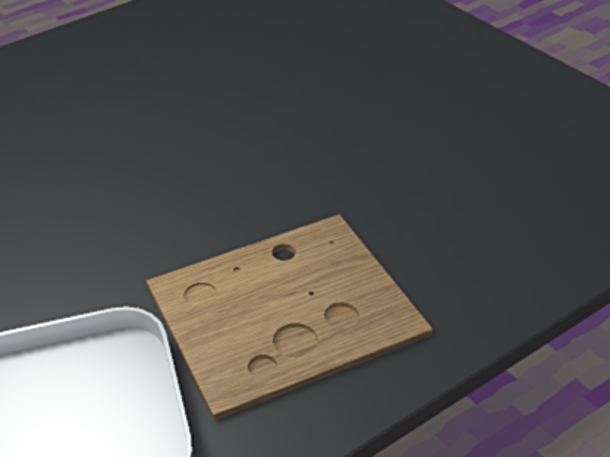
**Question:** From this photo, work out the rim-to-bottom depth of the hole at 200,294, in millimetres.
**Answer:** 4

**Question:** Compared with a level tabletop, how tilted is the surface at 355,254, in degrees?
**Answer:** 0

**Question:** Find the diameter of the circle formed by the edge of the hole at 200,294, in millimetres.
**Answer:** 32

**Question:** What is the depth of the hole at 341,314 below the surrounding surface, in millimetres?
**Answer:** 6

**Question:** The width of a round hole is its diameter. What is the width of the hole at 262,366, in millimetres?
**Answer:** 26

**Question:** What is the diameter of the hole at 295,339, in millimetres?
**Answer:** 41

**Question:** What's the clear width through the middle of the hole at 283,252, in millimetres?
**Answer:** 25

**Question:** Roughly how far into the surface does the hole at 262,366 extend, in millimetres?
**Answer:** 6

